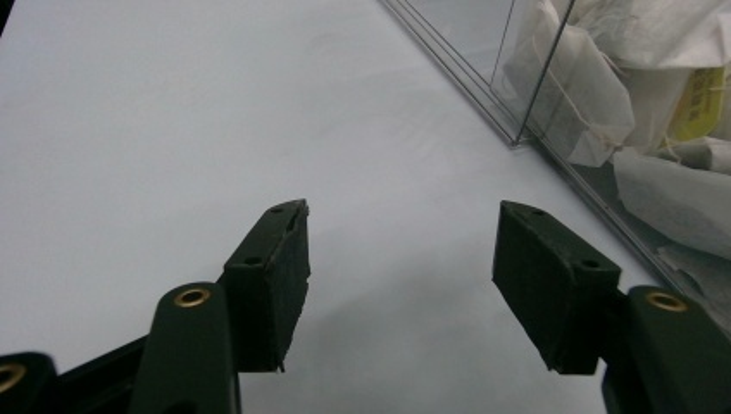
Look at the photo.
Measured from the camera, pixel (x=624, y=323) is 61 mm away.
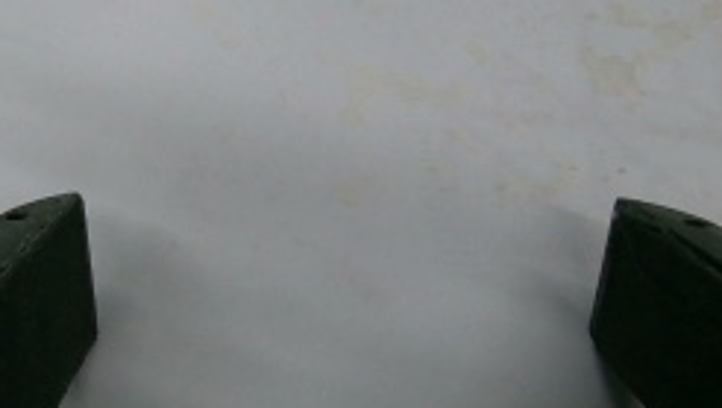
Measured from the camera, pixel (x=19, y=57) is 119 mm away.
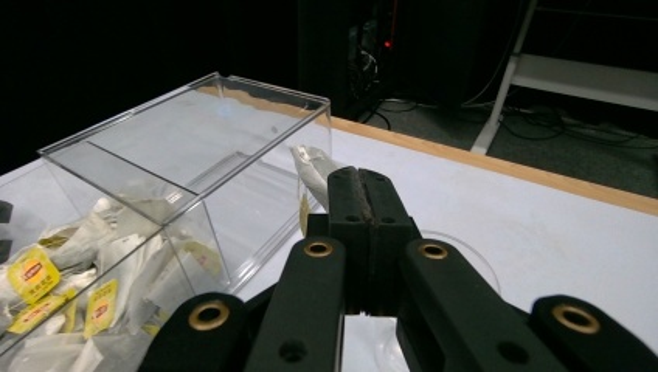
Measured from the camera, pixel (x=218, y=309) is 58 mm away.
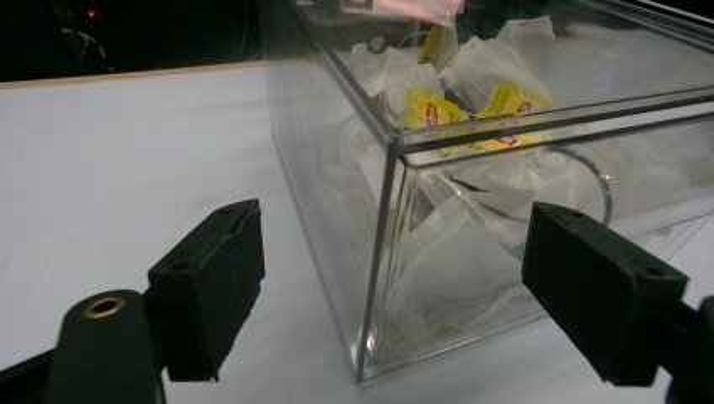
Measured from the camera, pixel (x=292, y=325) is 160 mm away.
